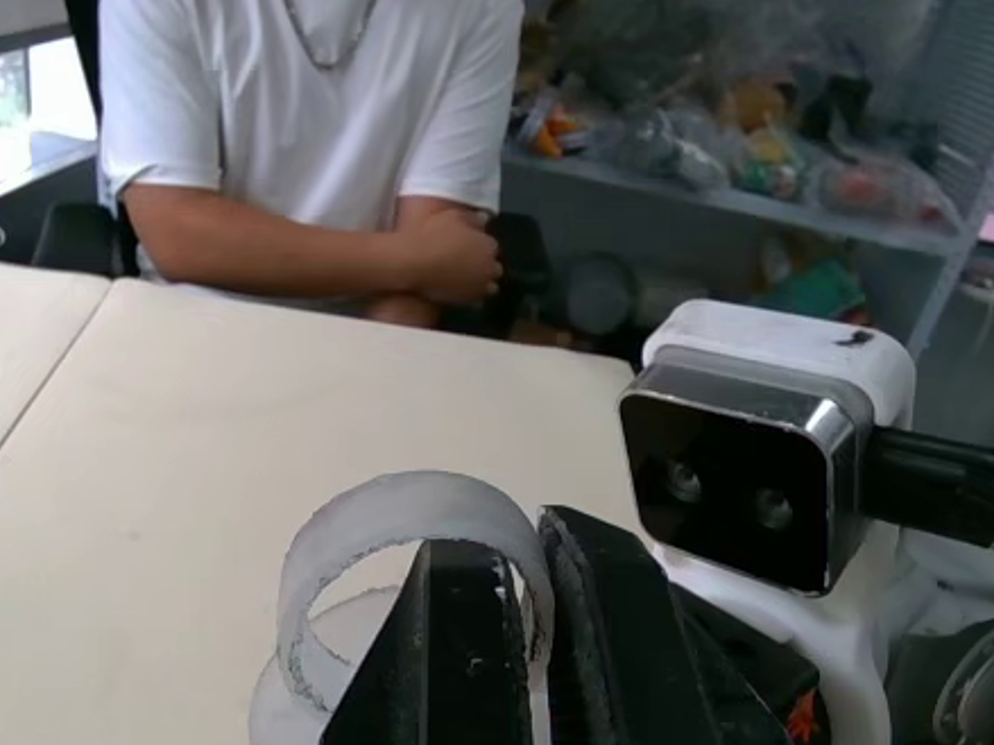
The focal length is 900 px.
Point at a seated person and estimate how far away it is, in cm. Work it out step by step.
Pixel: (315, 116)
Edge pixels: (100, 120), (506, 126)
Apparent span = √((506 − 100)² + (126 − 120)²) = 406 px
Real span ≈ 39.0 cm
Distance from the camera = focal length × real span ÷ apparent span = 900 × 39.0 ÷ 406 = 86.5 cm
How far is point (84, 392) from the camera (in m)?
0.500
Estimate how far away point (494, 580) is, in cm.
7.9
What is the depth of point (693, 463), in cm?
15.6
